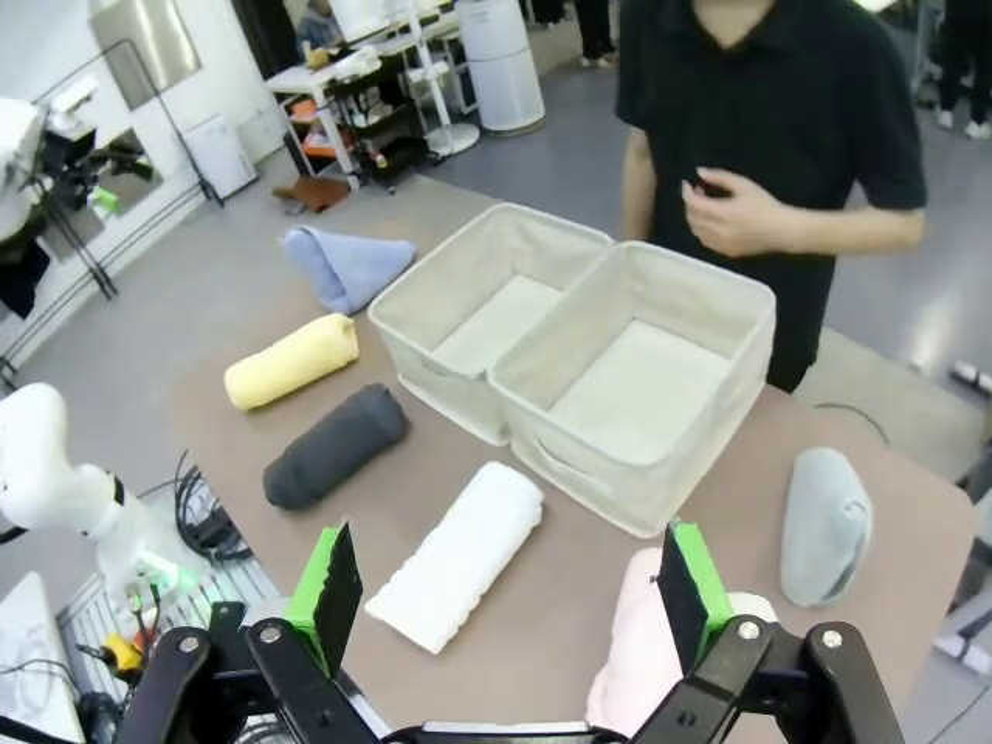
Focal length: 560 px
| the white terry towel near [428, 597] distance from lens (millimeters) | 530 |
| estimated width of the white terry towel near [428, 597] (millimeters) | 82 |
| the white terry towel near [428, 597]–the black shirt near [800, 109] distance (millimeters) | 660 |
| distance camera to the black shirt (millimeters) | 514 |
